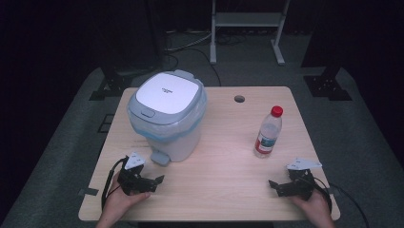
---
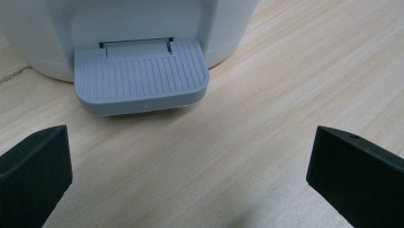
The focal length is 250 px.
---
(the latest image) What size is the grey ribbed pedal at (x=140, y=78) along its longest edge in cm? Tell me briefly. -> Looks like 6.7 centimetres.
